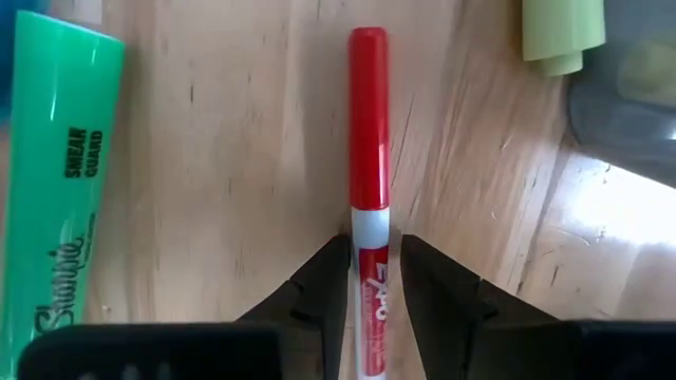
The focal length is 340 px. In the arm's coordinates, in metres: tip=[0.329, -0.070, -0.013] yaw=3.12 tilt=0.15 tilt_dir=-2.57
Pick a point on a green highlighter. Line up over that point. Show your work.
Green highlighter: pixel (53, 190)
Where the gripper would land: (378, 248)
Offset right in the picture: about -0.078 m
Offset up in the picture: about 0.026 m
Picture right, in the arm's axes = (cos(yaw), sin(yaw)) = (cos(3.12), sin(3.12)) = (-1.000, 0.022)
Picture up, in the arm's axes = (-sin(yaw), cos(yaw)) = (-0.022, -1.000)
Move = offset right * picture right + offset up * picture up = -0.078 * (-1.000, 0.022) + 0.026 * (-0.022, -1.000) = (0.077, -0.028) m
New position = tip + move = (0.329, -0.070) + (0.077, -0.028) = (0.406, -0.098) m
Length of the move = sqrt(0.077^2 + (-0.028)^2) = 0.082 m
Lined up before the move (within 0.02 m)? 0.082 >= 0.02, so no
